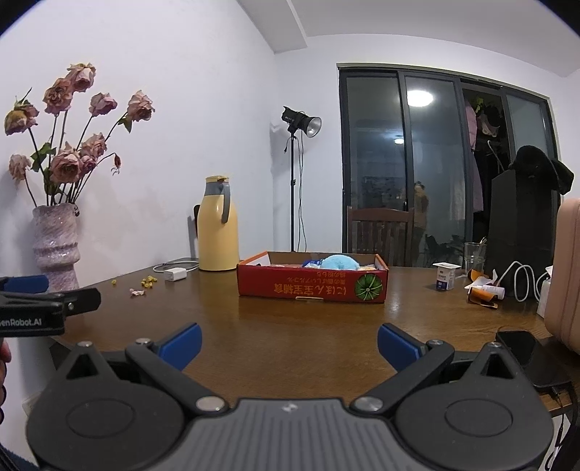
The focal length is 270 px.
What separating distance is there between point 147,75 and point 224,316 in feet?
3.21

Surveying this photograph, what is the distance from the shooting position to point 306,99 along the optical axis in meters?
2.09

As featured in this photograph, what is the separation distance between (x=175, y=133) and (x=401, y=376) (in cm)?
122.5

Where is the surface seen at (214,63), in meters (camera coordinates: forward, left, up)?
(1.182, 0.435, 1.122)

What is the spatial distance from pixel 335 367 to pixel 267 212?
1961 mm

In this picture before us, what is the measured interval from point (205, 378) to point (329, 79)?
2505mm

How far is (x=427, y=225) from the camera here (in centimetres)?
215.9

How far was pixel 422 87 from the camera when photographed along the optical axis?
1876 millimetres

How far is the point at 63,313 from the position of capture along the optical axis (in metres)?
0.13

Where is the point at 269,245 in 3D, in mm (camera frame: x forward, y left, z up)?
(2264, 187, 138)

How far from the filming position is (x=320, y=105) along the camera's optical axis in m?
2.08

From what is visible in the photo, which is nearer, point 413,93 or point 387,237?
point 387,237

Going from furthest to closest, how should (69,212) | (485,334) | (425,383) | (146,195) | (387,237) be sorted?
(387,237), (146,195), (69,212), (485,334), (425,383)

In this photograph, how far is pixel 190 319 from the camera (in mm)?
453

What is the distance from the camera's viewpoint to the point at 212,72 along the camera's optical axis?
1.18 meters

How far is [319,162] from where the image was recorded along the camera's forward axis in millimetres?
2163

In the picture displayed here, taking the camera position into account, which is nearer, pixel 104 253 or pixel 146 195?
pixel 104 253
